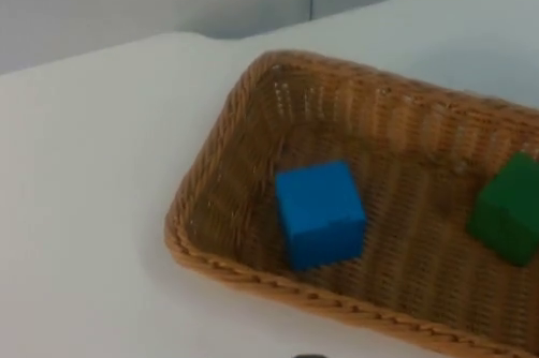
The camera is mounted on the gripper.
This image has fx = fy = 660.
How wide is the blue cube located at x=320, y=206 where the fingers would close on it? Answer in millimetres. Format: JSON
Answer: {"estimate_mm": 53}
